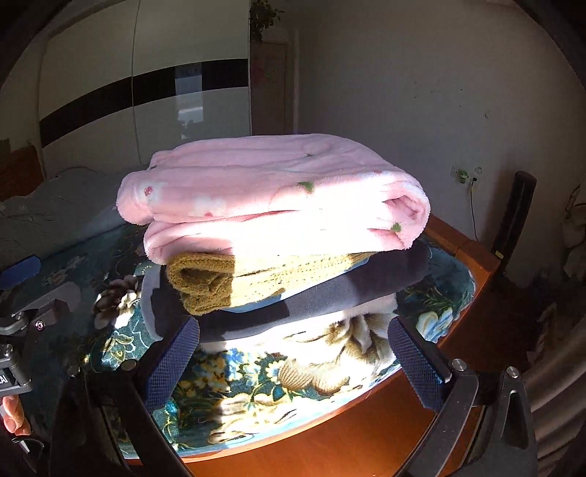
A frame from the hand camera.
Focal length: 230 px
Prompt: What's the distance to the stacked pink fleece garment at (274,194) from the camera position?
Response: 20 centimetres

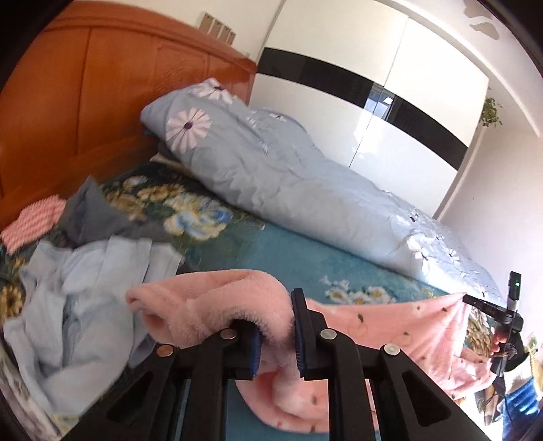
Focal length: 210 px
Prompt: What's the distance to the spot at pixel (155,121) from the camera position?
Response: 51 centimetres

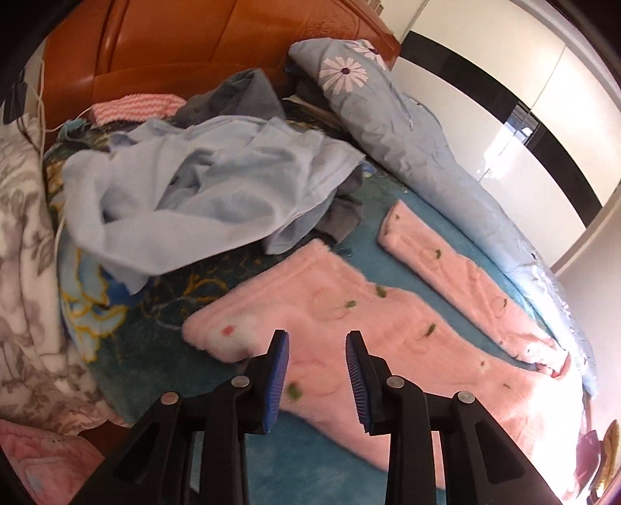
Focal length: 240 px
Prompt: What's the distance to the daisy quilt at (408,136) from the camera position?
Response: 62 centimetres

